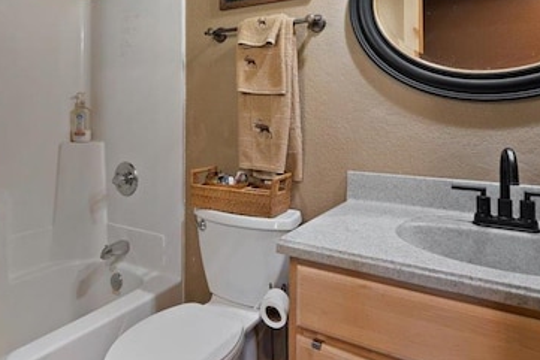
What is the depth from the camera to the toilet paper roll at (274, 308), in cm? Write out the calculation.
Edge pixels: (275, 287), (275, 329)
Real span across the view: about 13.3 cm
Span in the image = 329 - 287 = 42 px
Focal length: about 390 px
Distance = focal length * real span / span in the image = 390 * 13.3 / 42 = 123.5 cm
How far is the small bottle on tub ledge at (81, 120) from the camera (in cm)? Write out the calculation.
Edge pixels: (80, 92), (80, 142)
Real span across the view: about 27.6 cm
Span in the image = 142 - 92 = 50 px
Distance = focal length * real span / span in the image = 390 * 27.6 / 50 = 215.3 cm
